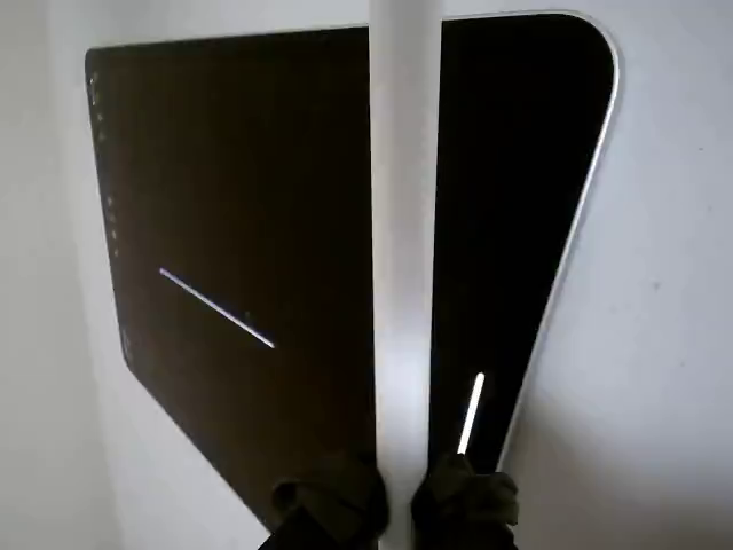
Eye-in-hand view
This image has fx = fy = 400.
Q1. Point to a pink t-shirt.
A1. I can't find the pink t-shirt in this picture.

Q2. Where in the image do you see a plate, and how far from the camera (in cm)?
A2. No plate in view, so I can't say.

